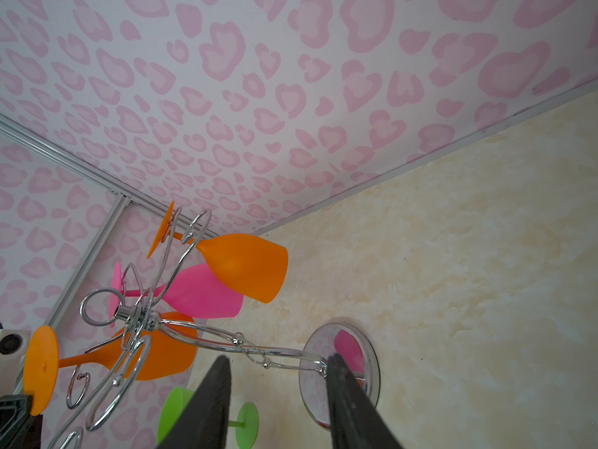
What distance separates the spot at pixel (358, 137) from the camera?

Approx. 507 millimeters

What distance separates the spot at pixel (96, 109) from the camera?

Approx. 551 millimeters

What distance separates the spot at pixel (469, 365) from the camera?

Approx. 312 millimeters

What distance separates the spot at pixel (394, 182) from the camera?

Approx. 514 millimeters

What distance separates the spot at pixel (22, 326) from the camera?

Approx. 565 millimeters

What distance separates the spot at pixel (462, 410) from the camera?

Approx. 298 millimeters

